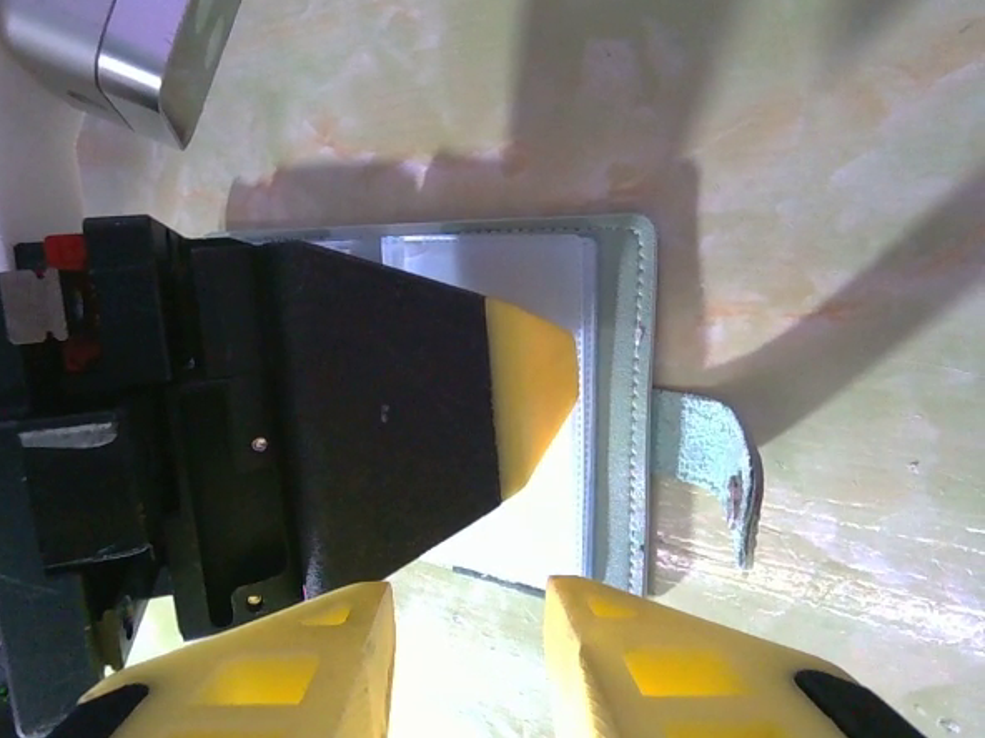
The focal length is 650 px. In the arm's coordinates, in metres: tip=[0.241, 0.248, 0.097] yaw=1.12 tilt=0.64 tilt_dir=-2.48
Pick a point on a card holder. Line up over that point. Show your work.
Card holder: pixel (619, 374)
Spot straight below the gripper: (647, 460)
Gap right in the image ~ -0.006 m
Gap up in the image ~ 0.020 m
Image right, in the arm's axes = (cos(yaw), sin(yaw)) = (cos(1.12), sin(1.12)) = (0.436, 0.900)
Image up, in the arm's axes = (-sin(yaw), cos(yaw)) = (-0.900, 0.436)
Move = gap right * image right + gap up * image up = -0.006 * (0.436, 0.900) + 0.020 * (-0.900, 0.436) = (-0.021, 0.003) m
Goal = tip + move = (0.241, 0.248) + (-0.021, 0.003) = (0.220, 0.251) m
Distance to move = sqrt((-0.021)**2 + 0.003**2) = 0.021 m
Lined up before the move (within 0.02 m)? 0.021 >= 0.02, so no
